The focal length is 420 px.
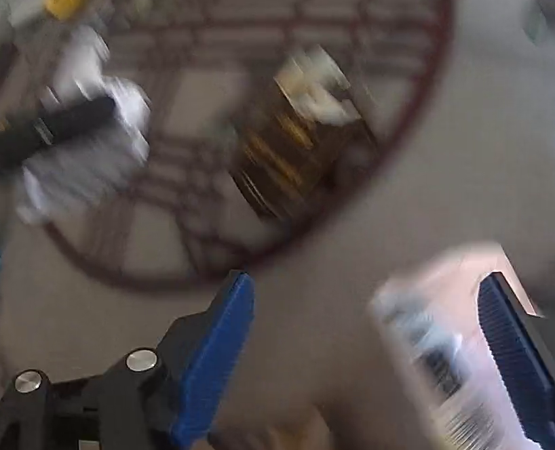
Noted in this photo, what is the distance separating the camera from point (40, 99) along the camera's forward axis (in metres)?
0.400

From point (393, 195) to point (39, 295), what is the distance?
12.27 inches

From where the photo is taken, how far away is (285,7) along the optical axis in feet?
0.918

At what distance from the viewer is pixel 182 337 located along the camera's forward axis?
0.086 metres

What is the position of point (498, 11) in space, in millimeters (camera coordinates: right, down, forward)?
(136, -135, 211)

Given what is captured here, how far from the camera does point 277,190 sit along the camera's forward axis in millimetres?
223

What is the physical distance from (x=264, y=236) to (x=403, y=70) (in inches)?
5.10

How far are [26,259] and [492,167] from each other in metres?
0.392

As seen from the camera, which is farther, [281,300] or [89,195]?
[281,300]

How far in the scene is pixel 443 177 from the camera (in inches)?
8.20

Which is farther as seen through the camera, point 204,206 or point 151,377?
point 204,206

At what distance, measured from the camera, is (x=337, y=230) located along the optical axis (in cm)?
22.8

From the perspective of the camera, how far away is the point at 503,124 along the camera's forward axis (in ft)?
0.653

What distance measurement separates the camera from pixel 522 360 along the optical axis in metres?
0.071

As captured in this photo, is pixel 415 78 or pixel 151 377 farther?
pixel 415 78

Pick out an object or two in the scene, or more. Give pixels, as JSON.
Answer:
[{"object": "pink snack box", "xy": [451, 370]}]

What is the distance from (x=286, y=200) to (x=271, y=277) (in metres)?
0.047

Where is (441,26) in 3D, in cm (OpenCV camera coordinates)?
(10.0, -12.5, 22.6)
